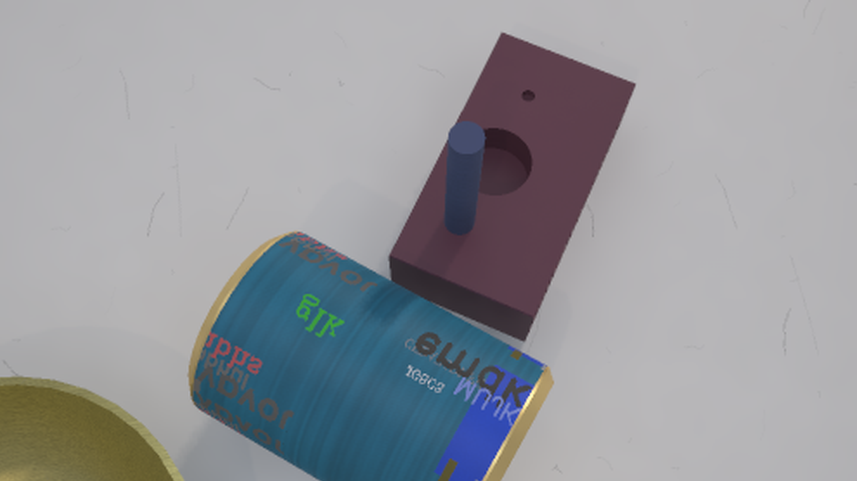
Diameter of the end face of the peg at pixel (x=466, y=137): 0.5 inches
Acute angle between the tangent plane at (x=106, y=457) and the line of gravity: 45°
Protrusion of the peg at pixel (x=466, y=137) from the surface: 2.5 inches
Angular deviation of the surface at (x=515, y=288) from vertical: 90°
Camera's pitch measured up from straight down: 23°
